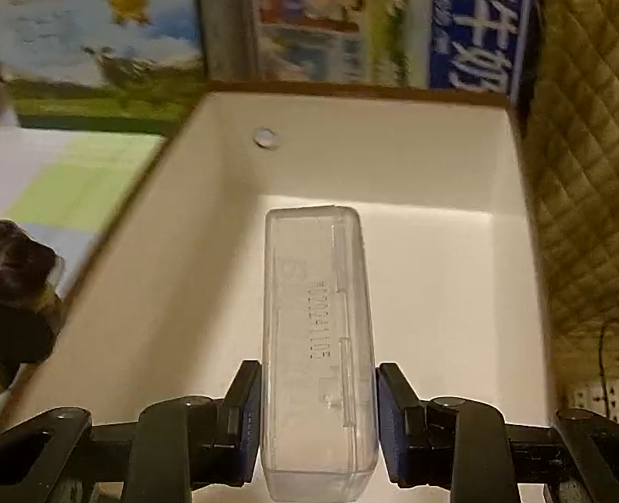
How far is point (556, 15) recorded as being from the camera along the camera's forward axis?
0.48 metres

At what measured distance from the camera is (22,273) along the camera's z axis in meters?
0.20

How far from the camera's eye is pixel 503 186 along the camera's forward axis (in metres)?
0.43

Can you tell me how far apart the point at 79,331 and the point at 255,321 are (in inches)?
5.90

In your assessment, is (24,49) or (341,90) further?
(24,49)

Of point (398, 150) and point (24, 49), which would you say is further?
point (24, 49)

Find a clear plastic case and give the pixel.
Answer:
[318, 322]

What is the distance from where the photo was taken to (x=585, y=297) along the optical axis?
0.70 m

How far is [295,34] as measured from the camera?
1.838 feet

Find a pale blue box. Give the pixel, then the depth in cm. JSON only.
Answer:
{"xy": [104, 28], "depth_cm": 53.7}

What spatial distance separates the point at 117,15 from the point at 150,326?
328 millimetres

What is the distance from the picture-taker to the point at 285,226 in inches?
5.95

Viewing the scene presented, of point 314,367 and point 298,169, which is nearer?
point 314,367

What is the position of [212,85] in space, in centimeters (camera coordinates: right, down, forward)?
(-7.9, -13.6, 45.8)

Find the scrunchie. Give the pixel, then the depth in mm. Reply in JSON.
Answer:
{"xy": [8, 264], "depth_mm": 196}

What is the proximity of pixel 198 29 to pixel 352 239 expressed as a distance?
445 mm

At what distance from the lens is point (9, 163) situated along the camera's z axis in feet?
1.97

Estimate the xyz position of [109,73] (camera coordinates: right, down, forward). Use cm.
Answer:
(-21.5, -19.0, 57.5)

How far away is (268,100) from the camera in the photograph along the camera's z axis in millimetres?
455

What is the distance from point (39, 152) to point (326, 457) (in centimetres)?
60.6
